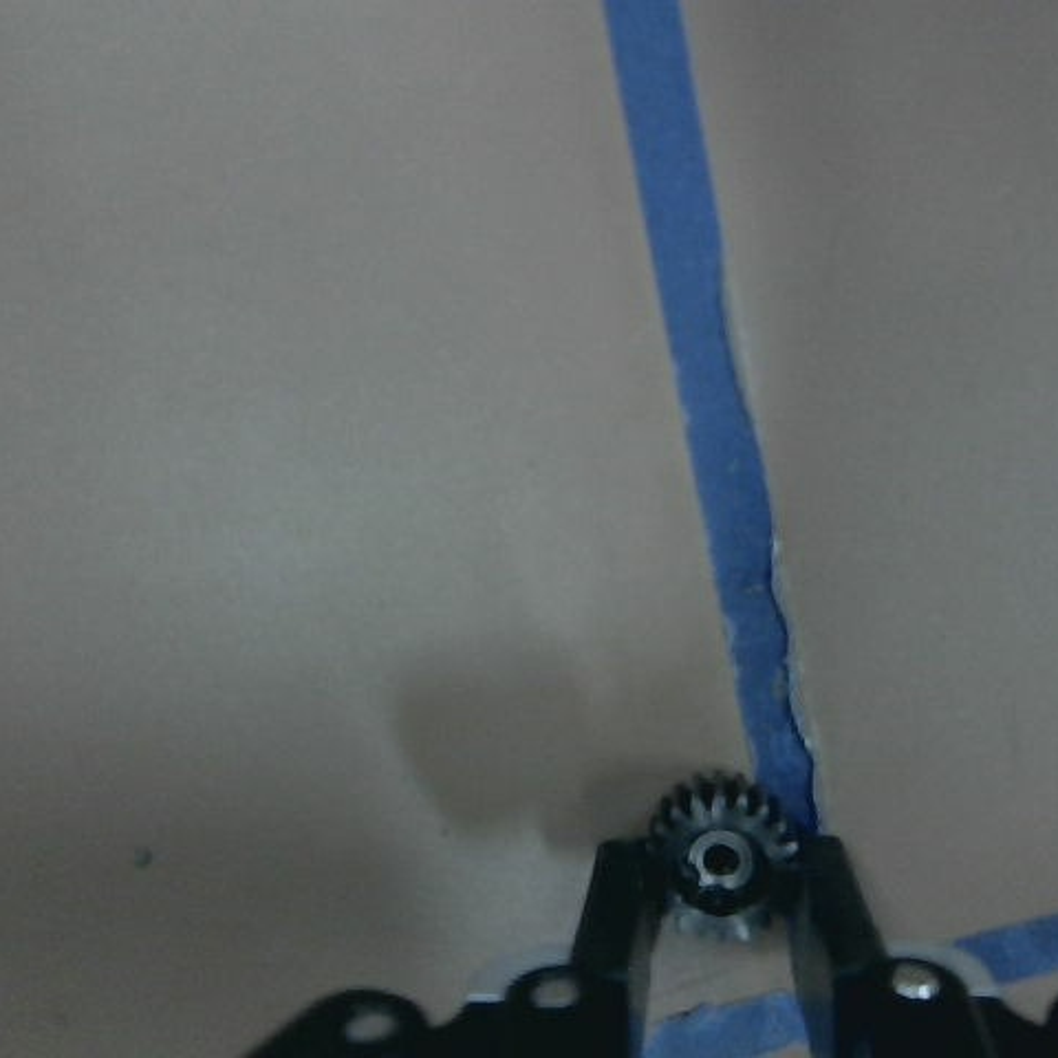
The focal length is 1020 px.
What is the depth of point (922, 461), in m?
0.147
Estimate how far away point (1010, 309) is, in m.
0.144
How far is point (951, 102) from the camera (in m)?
0.139
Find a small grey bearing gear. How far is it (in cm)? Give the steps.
Position in the image: (724, 838)
Endpoints: (650, 831), (783, 879)
Apparent span = √((783 − 650)² + (879 − 831)²) = 141 px
True span ≈ 2.0 cm
Depth = focal length × true span / apparent span = 1020 × 2.0 / 141 = 14.5 cm
